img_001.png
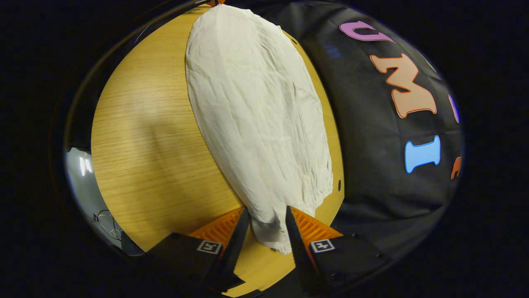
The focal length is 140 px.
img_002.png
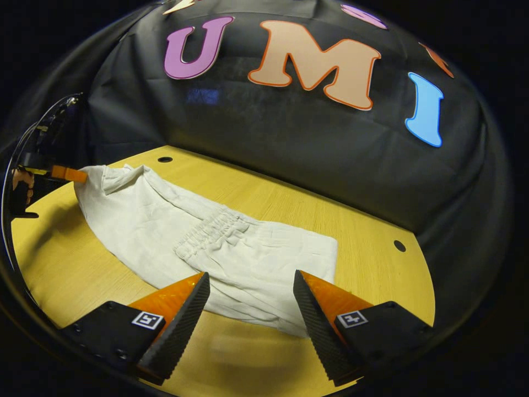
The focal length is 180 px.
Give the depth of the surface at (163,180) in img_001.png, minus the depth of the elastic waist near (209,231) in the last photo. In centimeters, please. -17.5 cm
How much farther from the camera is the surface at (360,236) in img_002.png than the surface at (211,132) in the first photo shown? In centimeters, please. 31.5 cm
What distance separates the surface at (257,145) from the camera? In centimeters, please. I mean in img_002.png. 55.2 cm
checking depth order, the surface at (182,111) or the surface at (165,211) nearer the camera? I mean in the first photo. the surface at (165,211)
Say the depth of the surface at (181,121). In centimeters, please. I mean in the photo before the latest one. 9.9 cm
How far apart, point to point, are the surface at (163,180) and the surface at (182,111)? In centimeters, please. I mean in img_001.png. 7.2 cm
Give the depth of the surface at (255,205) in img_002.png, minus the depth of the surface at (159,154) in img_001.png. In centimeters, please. 37.5 cm
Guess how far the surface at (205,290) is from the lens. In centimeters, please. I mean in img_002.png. 12.1 cm
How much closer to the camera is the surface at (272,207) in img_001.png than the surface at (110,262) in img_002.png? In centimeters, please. 3.3 cm
